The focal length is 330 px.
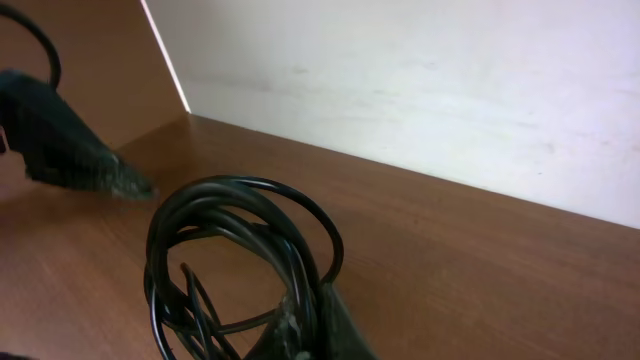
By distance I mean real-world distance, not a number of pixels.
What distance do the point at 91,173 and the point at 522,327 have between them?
42.7cm

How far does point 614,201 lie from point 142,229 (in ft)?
2.436

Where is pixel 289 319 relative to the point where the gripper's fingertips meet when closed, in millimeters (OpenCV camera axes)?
(-6, -5, -26)

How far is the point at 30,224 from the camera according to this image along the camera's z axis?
2.174 feet

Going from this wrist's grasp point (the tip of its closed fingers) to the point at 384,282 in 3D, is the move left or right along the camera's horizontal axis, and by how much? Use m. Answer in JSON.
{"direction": "right", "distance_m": 0.089}

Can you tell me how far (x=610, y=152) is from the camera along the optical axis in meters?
0.411

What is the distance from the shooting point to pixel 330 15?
0.558m

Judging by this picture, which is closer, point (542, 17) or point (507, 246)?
point (542, 17)

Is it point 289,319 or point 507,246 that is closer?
point 289,319

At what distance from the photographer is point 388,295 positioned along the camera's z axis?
410mm

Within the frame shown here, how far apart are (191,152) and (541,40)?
74.0cm

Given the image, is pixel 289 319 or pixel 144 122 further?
pixel 144 122

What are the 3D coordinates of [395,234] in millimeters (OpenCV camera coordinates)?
(119, 83, 492)

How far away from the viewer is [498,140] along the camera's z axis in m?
0.493

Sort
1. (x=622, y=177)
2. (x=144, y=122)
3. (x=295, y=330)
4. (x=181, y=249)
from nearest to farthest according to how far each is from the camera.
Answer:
(x=295, y=330) < (x=622, y=177) < (x=181, y=249) < (x=144, y=122)

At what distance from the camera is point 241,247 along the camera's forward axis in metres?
0.518

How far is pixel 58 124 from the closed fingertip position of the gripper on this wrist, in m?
0.169

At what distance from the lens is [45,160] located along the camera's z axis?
0.603 feet

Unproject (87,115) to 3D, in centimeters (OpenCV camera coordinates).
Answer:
(-59.3, -16.6, 83.1)

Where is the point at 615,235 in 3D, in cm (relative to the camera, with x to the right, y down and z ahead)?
(40.1, 7.5, 43.2)

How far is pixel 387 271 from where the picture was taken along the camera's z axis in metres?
0.439

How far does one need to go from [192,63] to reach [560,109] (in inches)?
33.53

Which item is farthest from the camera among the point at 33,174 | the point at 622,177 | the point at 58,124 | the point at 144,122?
the point at 144,122

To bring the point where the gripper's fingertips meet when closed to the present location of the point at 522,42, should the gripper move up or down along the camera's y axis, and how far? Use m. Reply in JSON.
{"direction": "up", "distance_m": 0.209}

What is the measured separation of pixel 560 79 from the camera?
0.404 metres

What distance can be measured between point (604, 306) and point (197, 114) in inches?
40.78

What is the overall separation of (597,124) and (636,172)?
78 mm
